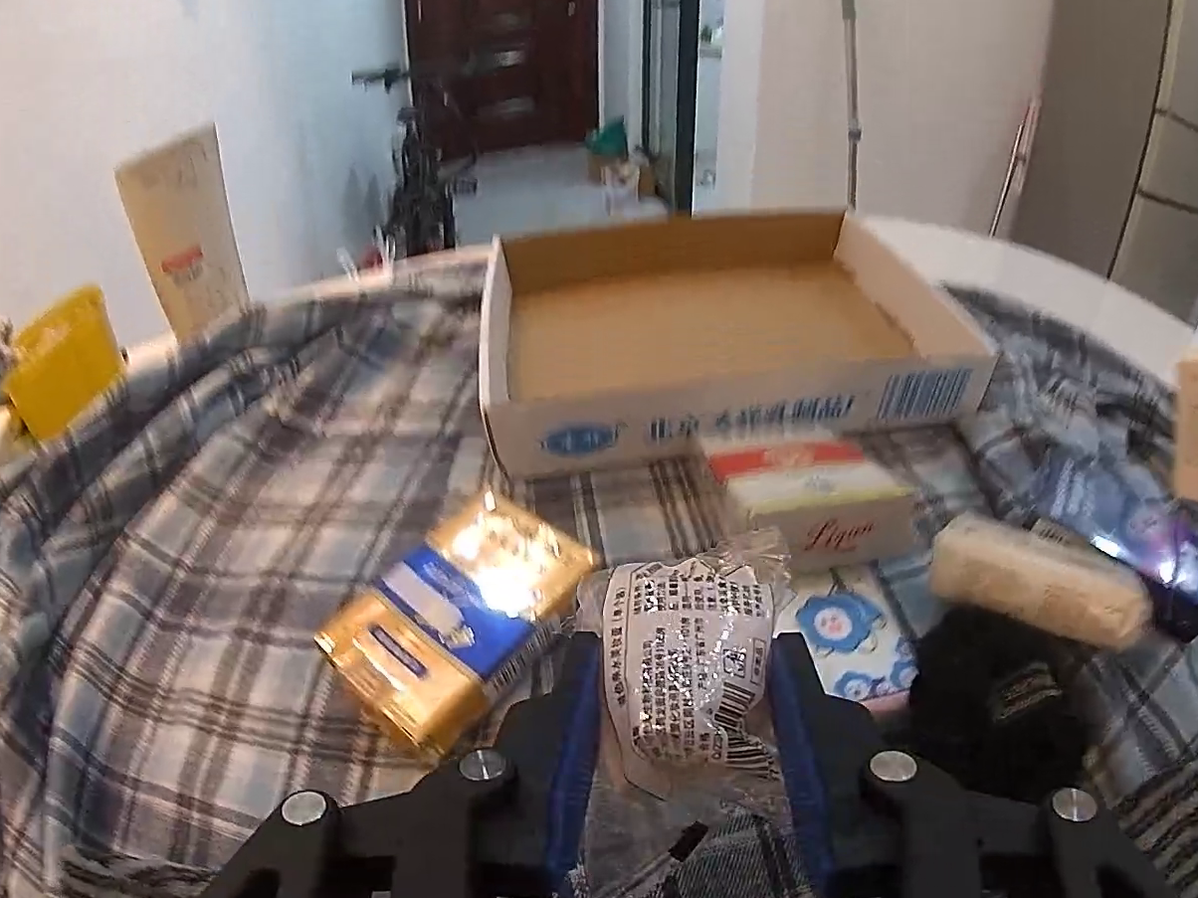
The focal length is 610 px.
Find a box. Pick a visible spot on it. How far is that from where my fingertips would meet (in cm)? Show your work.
Where the fingertips would meet: at (685, 650), depth ≈ 13.1 cm
Box: at (839, 508), depth ≈ 18.3 cm
Forward = object depth - fingertip depth = 18.3 - 13.1 = 5.2 cm
Right of the fingertips ≈ 4.7 cm
Down from the fingertips ≈ -2.9 cm
Total distance = sqrt(forward^2 + right^2 + down^2) = sqrt(5.2^2 + 4.7^2 + (-2.9)^2) = 7.6 cm
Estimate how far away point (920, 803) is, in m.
0.065
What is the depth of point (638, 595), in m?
0.117
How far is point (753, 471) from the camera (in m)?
0.206
